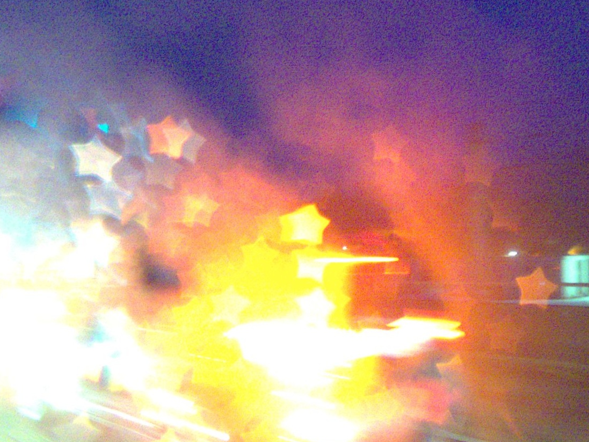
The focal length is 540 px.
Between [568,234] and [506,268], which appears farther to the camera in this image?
[568,234]

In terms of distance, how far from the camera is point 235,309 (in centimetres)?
468

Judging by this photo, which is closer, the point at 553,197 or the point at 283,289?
the point at 283,289

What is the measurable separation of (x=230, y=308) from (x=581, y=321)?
16.1ft

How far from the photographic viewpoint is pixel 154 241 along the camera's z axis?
172 inches

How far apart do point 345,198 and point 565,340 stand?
6022 centimetres

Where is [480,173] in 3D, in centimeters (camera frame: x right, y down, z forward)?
(525, -132, 1476)

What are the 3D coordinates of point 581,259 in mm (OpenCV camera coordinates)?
(20145, 2581, 35821)

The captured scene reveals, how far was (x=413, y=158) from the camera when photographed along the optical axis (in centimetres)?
1184

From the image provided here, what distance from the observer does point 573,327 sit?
22.6ft

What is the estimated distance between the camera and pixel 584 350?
264 inches

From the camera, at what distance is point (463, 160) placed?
49.1ft

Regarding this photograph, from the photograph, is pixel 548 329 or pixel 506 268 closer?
pixel 548 329

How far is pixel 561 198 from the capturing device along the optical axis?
44.4 meters

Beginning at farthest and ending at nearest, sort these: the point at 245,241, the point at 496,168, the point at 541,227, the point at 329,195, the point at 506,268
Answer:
the point at 329,195 > the point at 541,227 > the point at 506,268 > the point at 496,168 > the point at 245,241

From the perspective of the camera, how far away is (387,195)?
208ft

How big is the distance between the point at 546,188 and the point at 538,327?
135ft

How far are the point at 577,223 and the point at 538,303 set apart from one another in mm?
41506

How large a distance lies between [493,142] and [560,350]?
8884mm

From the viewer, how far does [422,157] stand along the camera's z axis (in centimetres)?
1217

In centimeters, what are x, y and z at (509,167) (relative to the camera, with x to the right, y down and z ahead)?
(583, -141, 1410)

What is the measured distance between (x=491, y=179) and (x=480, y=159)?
62cm

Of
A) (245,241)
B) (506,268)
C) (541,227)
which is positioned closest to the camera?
(245,241)
